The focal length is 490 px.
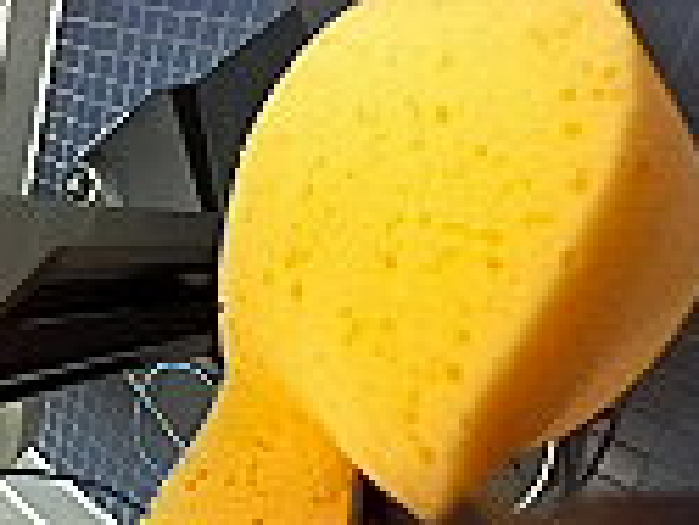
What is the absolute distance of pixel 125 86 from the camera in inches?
38.02

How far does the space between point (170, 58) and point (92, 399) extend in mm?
731

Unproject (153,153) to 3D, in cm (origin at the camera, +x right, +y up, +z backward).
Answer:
(-23.9, 13.3, -58.3)

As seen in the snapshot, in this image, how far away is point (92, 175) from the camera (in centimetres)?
61.4

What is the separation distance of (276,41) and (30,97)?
837 millimetres

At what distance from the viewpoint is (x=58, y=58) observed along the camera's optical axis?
1041mm

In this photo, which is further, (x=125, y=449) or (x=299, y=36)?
(x=125, y=449)

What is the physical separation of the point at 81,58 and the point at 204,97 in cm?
60.7

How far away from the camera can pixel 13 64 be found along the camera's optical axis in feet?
3.35

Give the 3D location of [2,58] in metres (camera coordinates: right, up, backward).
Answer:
(-0.742, 0.438, -0.995)

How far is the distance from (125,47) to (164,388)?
746mm

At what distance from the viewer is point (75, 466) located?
107.3 cm

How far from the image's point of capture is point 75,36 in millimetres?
1013

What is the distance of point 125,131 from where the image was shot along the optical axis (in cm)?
60.7

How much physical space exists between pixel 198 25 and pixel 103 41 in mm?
256

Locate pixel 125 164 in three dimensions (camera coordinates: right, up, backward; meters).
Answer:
(-0.285, 0.124, -0.603)

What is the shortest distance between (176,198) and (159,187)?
31mm

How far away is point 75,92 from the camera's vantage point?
1.03 m

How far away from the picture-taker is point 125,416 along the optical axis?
98.5cm
